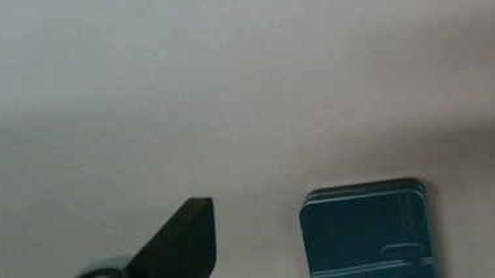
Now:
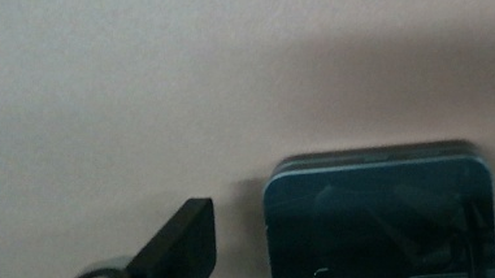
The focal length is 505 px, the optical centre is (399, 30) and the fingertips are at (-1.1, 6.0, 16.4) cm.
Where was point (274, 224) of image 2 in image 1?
[308, 229]
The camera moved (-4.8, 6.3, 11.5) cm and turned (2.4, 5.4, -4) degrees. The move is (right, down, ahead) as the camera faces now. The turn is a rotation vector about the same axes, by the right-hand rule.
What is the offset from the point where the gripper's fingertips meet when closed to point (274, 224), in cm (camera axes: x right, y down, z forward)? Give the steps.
Match in image 1: (308, 229)
Lens distortion: small, but the shift is too small to rely on once the turn is undone
Depth ~ 15.3 cm
Right of the camera = (x - centre x) * depth / focal length = (274 - 399) * 15.3 / 505 = -3.8 cm
Down from the camera = (y - centre y) * depth / focal length = (224 - 30) * 15.3 / 505 = 5.9 cm
From the fingertips = (right, down, depth) - fingertips = (-3.8, 5.9, 15.3) - (-1.1, 6.0, 16.4) = (-2.7, -0.1, -1.1) cm
Would closing now pinch that exact spot? maybe
